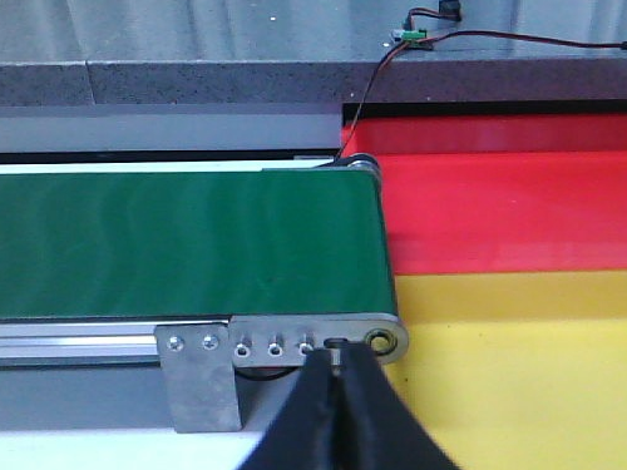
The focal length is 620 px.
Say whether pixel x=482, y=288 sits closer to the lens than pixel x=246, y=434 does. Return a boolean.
false
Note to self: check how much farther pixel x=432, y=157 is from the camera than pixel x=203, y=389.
28.0 centimeters
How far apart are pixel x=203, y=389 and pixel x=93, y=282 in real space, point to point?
7.5 centimeters
